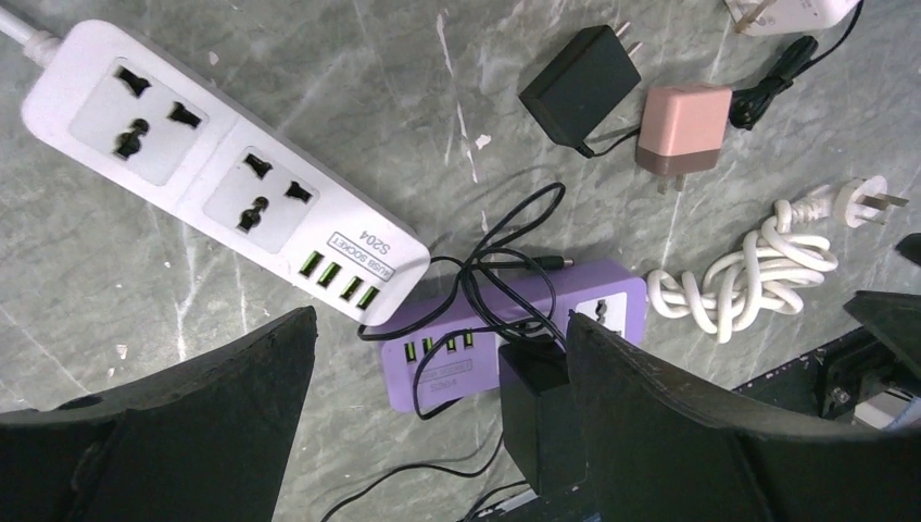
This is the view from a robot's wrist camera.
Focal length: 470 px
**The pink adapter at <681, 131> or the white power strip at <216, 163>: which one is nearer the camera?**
white power strip

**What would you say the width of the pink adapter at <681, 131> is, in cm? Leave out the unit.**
4.5

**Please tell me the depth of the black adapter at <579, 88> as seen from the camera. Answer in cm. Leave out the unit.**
22.5

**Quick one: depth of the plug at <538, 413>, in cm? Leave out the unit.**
22.2

